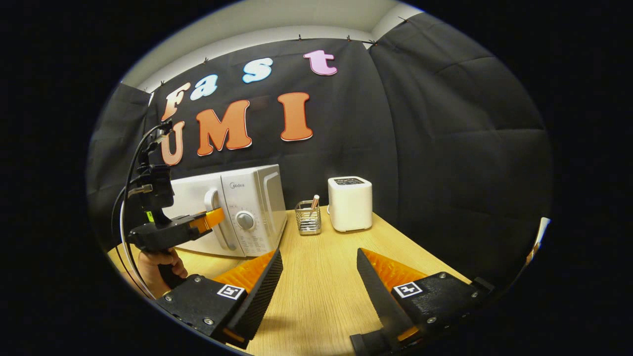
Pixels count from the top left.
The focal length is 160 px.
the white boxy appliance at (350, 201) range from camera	42cm.
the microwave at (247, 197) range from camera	30cm.
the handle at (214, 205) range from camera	27cm.
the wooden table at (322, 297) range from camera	21cm.
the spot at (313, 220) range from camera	48cm.
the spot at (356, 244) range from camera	38cm.
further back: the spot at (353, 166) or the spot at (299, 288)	The spot at (353, 166).
